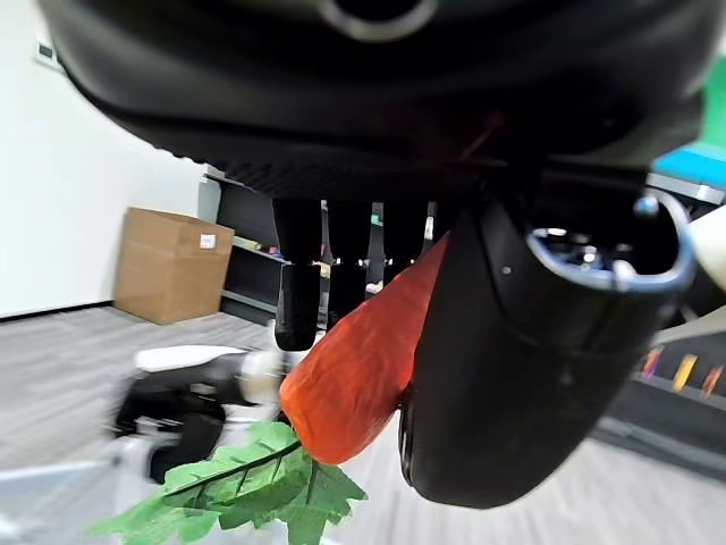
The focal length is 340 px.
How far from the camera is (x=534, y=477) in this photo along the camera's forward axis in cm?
7.6

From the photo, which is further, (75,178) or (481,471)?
(75,178)

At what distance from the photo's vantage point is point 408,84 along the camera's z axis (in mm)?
47

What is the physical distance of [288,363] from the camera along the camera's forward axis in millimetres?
337

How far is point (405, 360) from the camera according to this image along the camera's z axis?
0.104 metres

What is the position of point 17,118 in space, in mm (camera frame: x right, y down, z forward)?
(-1597, -750, 1480)

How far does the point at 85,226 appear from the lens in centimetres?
191.2

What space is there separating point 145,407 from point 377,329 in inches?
13.32

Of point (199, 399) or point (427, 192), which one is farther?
point (199, 399)

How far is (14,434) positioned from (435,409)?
1564 millimetres

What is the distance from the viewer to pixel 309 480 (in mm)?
126

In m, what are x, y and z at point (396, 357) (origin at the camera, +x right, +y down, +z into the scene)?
(0.005, 0.021, 0.104)

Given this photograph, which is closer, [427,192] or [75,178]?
[427,192]

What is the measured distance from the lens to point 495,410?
6.8 cm

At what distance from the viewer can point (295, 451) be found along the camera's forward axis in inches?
5.21

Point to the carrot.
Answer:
(356, 365)

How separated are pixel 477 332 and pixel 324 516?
10.5 centimetres

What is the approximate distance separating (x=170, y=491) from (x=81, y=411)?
5.040 feet
